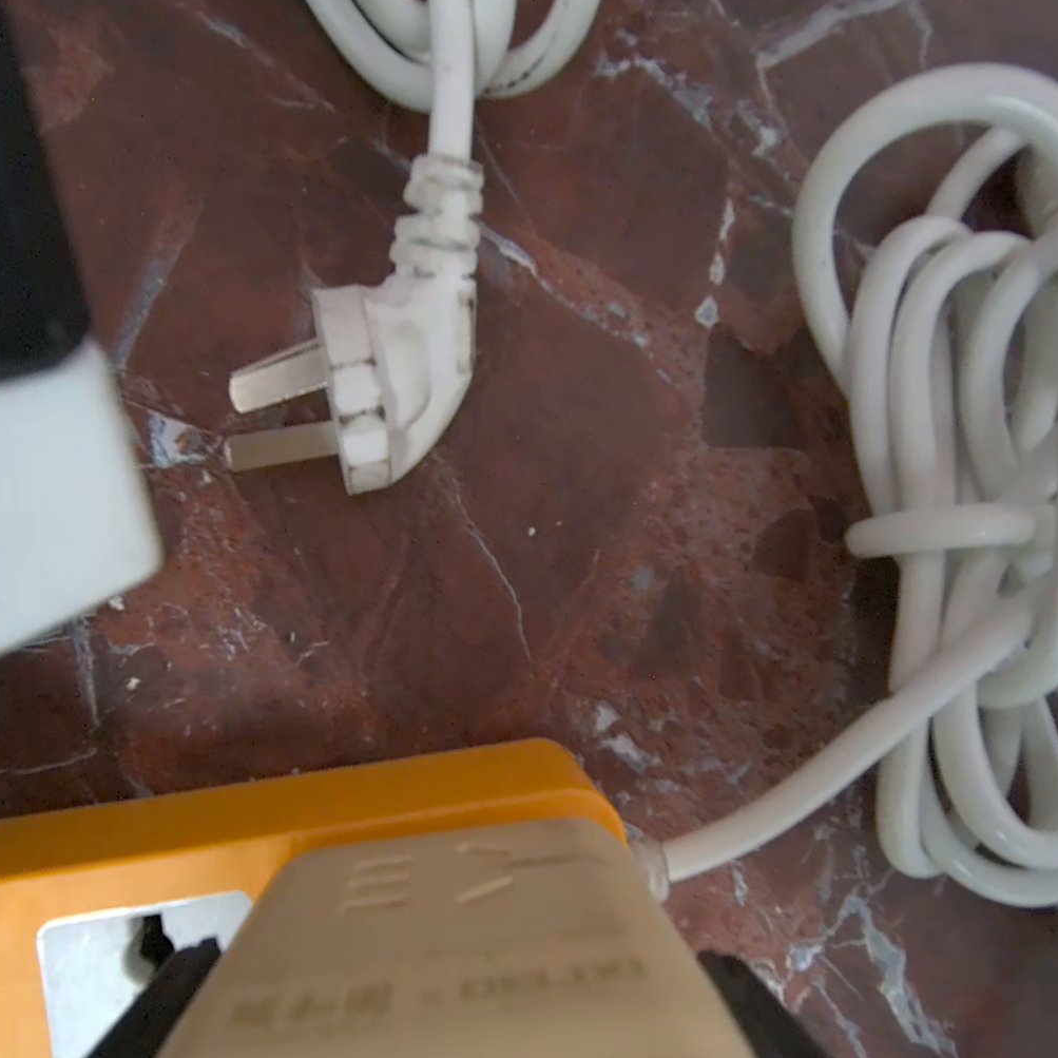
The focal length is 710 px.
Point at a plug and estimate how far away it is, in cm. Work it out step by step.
Position in the image: (384, 357)
Opposite edges: (321, 290), (458, 407)
Size in the image = √((458 − 321)² + (407 − 290)²) = 180 px
Actual size ≈ 3.0 cm
Depth = focal length × actual size / size in the image = 710 × 3.0 / 180 = 11.8 cm
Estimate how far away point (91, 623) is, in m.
0.14
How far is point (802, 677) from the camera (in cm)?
16.7
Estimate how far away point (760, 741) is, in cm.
16.6
